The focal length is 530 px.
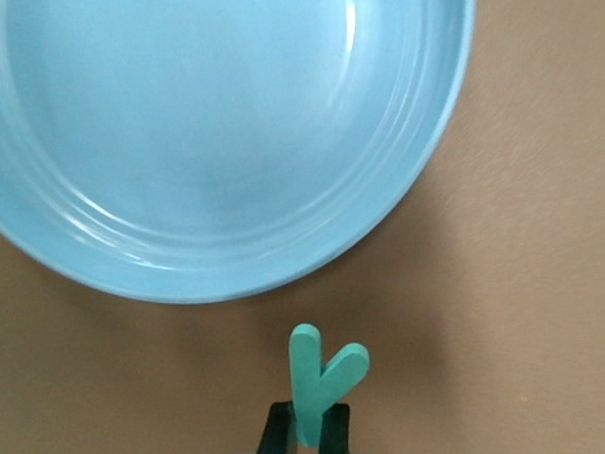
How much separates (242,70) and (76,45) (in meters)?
0.065

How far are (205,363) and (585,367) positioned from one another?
0.147 meters

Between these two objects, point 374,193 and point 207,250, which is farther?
point 207,250

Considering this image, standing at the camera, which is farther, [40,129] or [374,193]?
[40,129]

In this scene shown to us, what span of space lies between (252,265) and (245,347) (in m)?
0.042

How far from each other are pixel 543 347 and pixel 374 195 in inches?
3.44

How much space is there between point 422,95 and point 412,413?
0.396 feet

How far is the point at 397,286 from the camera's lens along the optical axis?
0.199 metres

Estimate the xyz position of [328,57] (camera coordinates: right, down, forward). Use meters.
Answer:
(0.009, -0.061, 0.190)

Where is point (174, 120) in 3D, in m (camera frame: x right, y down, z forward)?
(-0.048, -0.040, 0.203)

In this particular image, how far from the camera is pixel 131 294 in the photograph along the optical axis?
18.8cm

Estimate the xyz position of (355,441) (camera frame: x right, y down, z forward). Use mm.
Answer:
(21, 86, 208)

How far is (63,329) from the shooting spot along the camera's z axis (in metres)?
0.226

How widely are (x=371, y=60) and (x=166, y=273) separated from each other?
106 millimetres

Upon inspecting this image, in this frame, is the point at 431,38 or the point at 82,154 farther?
the point at 82,154

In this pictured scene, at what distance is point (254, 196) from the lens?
7.87 inches

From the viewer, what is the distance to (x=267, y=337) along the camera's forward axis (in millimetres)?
210

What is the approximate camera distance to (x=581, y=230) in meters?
0.184

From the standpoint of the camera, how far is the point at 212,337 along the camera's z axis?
0.703 ft

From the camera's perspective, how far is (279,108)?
195mm

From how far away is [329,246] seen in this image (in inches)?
6.97
